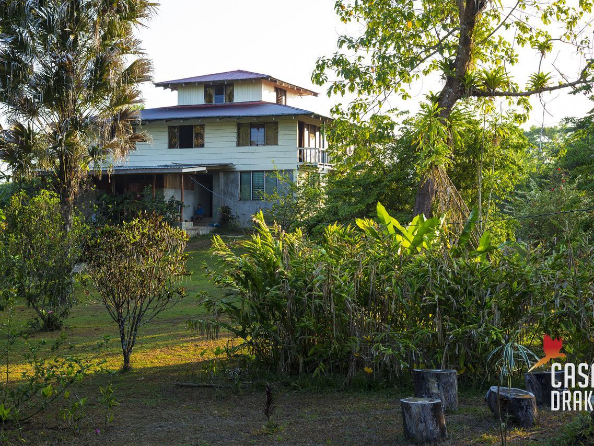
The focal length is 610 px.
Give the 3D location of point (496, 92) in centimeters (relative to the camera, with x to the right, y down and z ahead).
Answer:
(387, -253, 1189)

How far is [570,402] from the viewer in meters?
6.05

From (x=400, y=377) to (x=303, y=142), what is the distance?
24.1 metres

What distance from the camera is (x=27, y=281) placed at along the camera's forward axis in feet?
36.7

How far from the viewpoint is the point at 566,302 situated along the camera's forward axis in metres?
6.61

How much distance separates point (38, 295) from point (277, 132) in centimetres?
1956

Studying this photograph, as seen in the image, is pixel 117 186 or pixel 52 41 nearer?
pixel 52 41

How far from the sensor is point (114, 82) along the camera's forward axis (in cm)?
1739

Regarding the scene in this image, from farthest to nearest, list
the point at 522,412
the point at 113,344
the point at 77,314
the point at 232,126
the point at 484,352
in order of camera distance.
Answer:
the point at 232,126 > the point at 77,314 > the point at 113,344 > the point at 484,352 > the point at 522,412

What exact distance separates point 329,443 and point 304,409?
1130 mm

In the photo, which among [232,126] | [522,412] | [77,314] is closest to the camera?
[522,412]

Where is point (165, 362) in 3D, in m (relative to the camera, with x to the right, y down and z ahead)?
(-1.93, 2.04, 9.03)

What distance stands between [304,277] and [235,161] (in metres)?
23.6

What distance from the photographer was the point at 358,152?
13.0 meters

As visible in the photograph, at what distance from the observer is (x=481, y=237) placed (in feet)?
25.3

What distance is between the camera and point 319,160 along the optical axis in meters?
30.9

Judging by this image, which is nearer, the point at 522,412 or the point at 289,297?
the point at 522,412

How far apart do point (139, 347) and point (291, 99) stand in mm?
26608

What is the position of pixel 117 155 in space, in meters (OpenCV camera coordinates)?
(-5.52, -2.08, 18.86)

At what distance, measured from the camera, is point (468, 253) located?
7541 millimetres

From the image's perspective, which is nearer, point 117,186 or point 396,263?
point 396,263

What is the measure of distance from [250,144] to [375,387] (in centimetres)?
2426

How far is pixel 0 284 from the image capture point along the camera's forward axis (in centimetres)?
1068
